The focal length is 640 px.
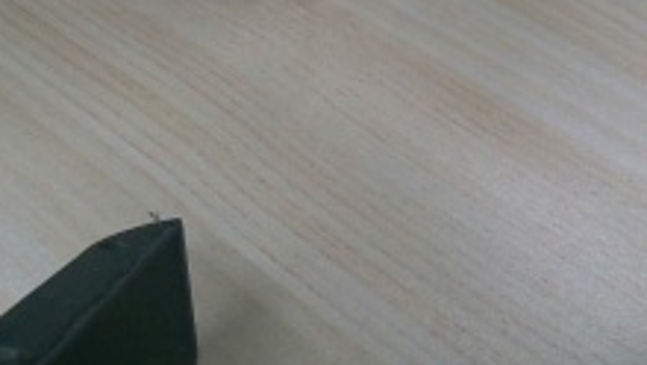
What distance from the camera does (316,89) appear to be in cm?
12.7

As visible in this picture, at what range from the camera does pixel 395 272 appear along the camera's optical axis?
10.6 cm

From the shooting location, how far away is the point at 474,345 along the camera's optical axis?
0.321 ft

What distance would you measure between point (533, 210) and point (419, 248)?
0.021 meters

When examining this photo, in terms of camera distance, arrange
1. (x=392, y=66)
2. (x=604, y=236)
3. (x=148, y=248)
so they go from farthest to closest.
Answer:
(x=392, y=66), (x=604, y=236), (x=148, y=248)

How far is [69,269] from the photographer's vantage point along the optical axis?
7.7 cm

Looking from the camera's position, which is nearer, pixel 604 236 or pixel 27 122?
pixel 604 236

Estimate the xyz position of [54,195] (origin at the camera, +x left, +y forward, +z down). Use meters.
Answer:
(0.047, 0.122, 0.003)

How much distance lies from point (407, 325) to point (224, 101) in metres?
0.057

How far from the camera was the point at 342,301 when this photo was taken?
0.104 m

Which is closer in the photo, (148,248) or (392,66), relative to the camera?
(148,248)

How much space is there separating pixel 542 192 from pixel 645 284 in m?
0.023

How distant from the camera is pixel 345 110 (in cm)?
12.3

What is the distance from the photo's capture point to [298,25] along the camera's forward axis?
0.136m

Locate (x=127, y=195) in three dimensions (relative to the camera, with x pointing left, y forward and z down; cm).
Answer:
(3.4, 12.0, 0.3)

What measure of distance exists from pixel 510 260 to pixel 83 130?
83 millimetres

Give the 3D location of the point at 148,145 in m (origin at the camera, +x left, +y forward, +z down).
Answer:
(0.032, 0.125, -0.007)

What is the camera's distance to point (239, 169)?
0.120 meters

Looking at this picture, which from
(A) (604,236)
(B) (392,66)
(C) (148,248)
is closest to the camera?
(C) (148,248)

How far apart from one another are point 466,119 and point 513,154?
1.2 cm

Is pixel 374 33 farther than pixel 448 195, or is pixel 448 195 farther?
pixel 374 33

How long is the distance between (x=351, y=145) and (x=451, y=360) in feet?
0.143

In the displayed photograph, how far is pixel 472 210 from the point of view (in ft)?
0.359
